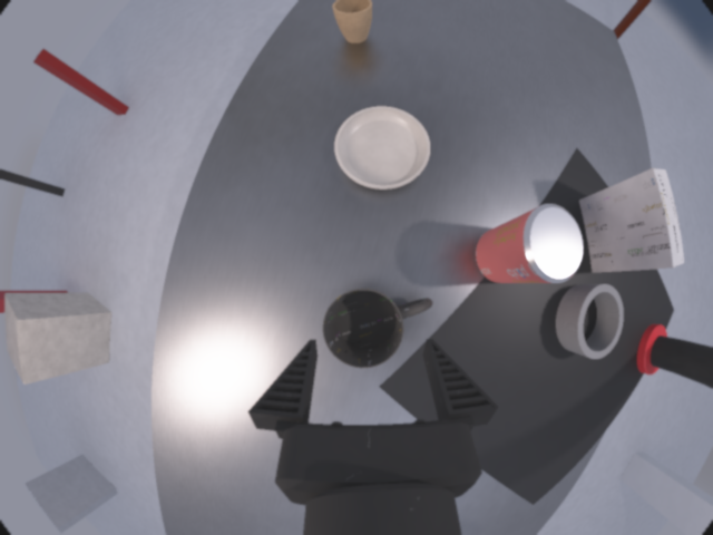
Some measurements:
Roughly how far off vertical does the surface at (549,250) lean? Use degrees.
90
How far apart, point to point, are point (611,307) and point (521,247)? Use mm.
230
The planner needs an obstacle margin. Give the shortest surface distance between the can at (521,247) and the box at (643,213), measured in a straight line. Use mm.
124
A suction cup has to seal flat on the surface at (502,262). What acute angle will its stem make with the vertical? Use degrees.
90
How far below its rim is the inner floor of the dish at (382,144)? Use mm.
15
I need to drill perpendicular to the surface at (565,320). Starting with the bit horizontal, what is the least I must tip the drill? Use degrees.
0
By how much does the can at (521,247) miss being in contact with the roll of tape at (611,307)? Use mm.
82
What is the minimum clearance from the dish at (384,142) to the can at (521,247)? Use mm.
102
